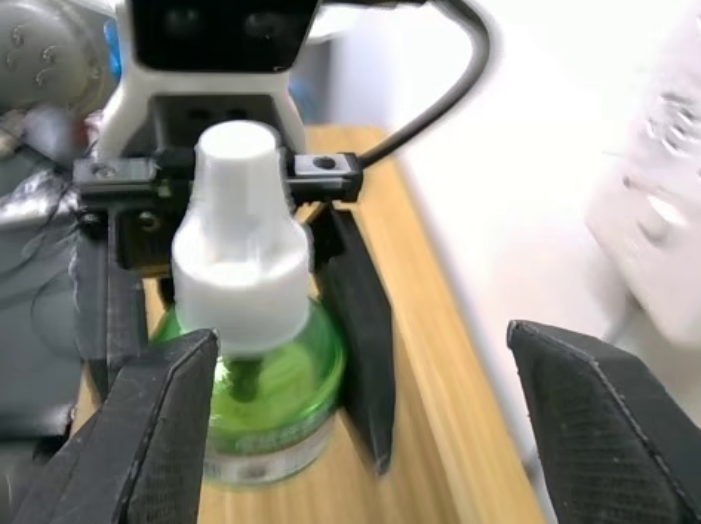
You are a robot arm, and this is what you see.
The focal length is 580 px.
1. I want the one farther from the camera, the point at (178, 369) or the point at (21, 91).
A: the point at (178, 369)
B: the point at (21, 91)
B
2. Tell me the distance between the point at (24, 517) and the point at (356, 236).
A: 0.272 m
B: 0.082 m
C: 0.182 m
D: 0.122 m
D
3. What is the depth value of the point at (555, 493)?
A: 0.062 m
B: 0.043 m
C: 0.131 m
D: 0.090 m
D
4. Is the point at (40, 506) more distant from the camera than 0.09 m?
A: Yes
B: No
B
5. distance from camera to the point at (24, 517)?
A: 0.034 m
B: 0.058 m
C: 0.012 m
D: 0.020 m
B
